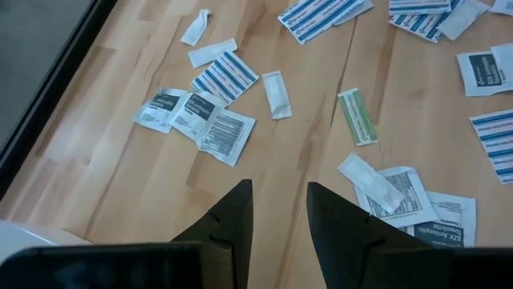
**Facing the same way as the lens, would the greenish strip at (364, 112) be off to your left or right?**
right

**If the striped strip at (243, 69) is to end up where the greenish strip at (364, 112) is now, must it go left or right in the camera view?**
right

